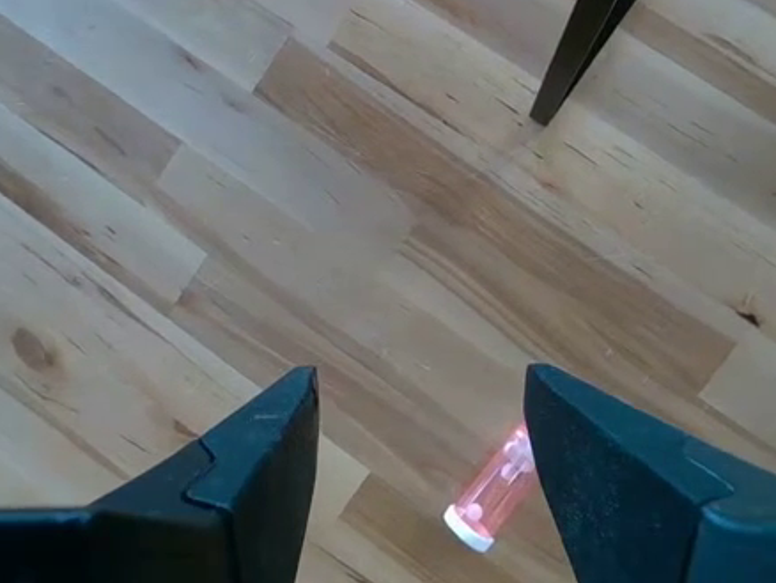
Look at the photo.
Q: How far do the arm's fingertips sit from the white cap at (481, 543) in centimetres? A rough figure will do. Tell me briefly.
A: 22 centimeters away.
